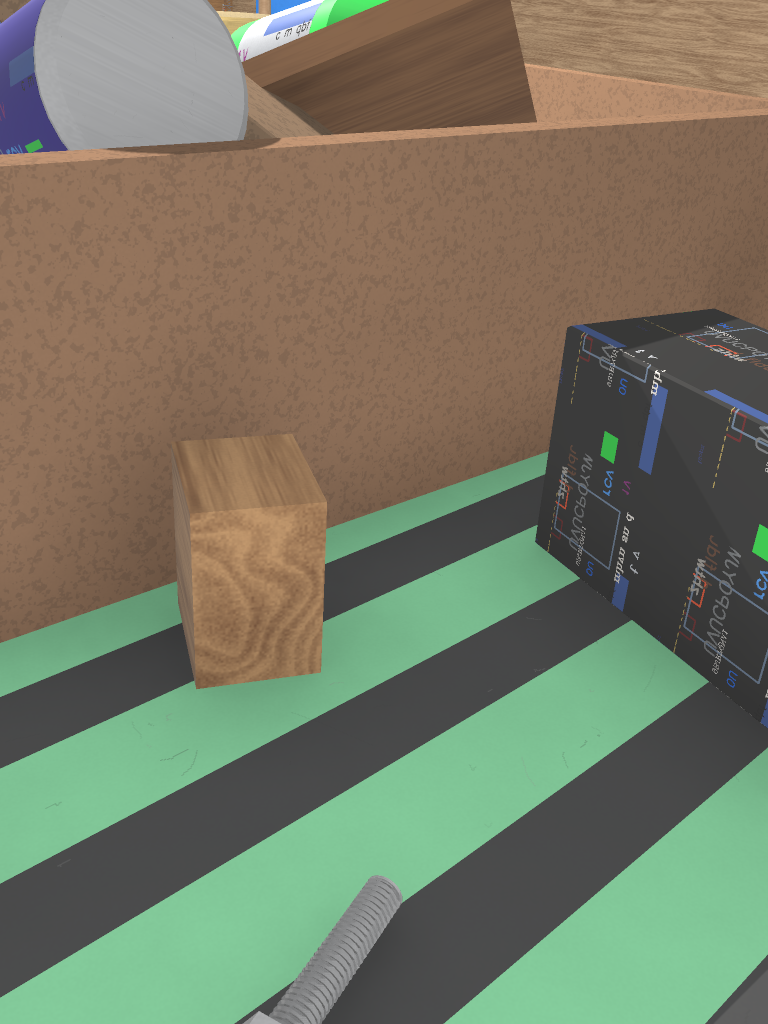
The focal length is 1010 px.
<question>What's the distance from my viewpoint to the bolt at <337, 956>?</question>
<answer>It's 0.178 m away.</answer>
<question>So how far away from us is the block at <249, 558> in this picture?</question>
<answer>Around 0.242 m.</answer>
<question>distance from camera to the spot at <279, 89>?</question>
<answer>The spot at <279, 89> sits about 0.411 m away.</answer>
<question>Is the separation between the spot at <727, 30> and the camera under 4.6 m?</question>
<answer>Yes.</answer>
